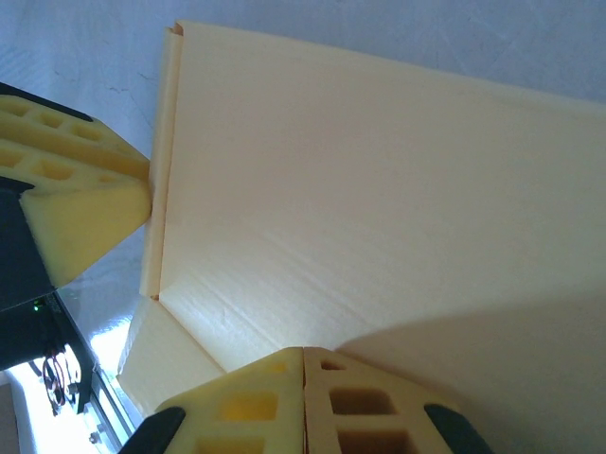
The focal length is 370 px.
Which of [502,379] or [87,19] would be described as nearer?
[502,379]

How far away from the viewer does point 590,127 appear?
0.08m

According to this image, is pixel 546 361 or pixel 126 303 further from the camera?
pixel 126 303

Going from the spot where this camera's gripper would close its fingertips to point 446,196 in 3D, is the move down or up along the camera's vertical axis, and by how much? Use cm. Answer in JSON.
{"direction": "up", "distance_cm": 4.3}

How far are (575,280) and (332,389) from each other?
56 millimetres

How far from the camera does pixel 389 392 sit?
0.07 metres

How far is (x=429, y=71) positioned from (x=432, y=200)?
0.115 ft

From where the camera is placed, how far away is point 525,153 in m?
0.08

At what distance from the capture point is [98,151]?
0.13 metres

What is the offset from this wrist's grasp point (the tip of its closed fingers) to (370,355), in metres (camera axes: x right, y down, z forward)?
(0.019, 0.000, 0.011)

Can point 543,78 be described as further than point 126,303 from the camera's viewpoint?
No

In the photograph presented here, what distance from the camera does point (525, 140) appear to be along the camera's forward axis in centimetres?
8.4

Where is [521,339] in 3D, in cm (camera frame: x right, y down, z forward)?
(5.0, 2.5, 8.3)

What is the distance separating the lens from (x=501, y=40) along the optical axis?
0.09 m

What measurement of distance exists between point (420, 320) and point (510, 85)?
0.06 meters

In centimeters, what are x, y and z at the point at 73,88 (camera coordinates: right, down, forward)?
(-17.4, -10.8, 28.5)

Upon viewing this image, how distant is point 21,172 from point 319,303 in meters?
0.10

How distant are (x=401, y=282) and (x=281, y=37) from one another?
0.09 m

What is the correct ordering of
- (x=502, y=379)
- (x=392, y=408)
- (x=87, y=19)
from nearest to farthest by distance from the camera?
(x=392, y=408)
(x=502, y=379)
(x=87, y=19)

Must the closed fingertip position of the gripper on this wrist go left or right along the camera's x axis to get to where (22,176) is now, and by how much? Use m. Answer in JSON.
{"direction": "left", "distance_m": 0.080}

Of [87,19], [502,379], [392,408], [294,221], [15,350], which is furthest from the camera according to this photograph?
[15,350]

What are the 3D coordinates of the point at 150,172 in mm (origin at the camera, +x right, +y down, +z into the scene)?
(-55, -21, 138)

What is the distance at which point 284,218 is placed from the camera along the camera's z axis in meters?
0.12

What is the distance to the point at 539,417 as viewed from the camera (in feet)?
0.27

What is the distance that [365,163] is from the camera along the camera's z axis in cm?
10.6

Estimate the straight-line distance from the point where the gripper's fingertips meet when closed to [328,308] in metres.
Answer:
0.02
